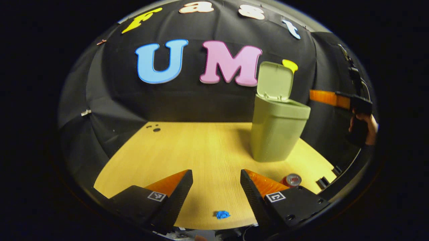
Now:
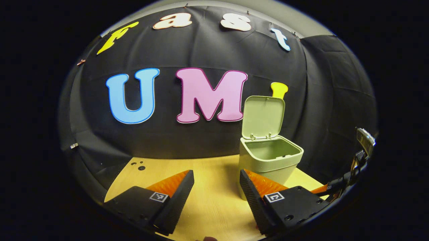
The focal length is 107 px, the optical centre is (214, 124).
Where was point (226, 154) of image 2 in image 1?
[240, 120]
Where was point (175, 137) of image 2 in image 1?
[196, 97]
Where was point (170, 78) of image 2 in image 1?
[197, 47]
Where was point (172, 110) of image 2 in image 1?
[196, 72]
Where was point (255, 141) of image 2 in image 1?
[268, 99]
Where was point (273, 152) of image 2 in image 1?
hidden
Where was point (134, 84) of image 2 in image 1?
[164, 51]
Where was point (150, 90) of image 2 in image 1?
[179, 56]
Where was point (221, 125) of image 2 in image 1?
[238, 89]
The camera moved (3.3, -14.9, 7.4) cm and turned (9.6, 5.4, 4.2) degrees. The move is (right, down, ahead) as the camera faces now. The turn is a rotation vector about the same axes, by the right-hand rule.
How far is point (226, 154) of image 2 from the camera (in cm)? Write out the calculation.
In image 1: (240, 120)
Lens distortion: too large to triangulate
Estimated depth ≈ 69.8 cm
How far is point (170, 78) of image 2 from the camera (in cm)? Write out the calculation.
In image 1: (197, 47)
Lens distortion: too large to triangulate
Estimated depth ≈ 42.6 cm
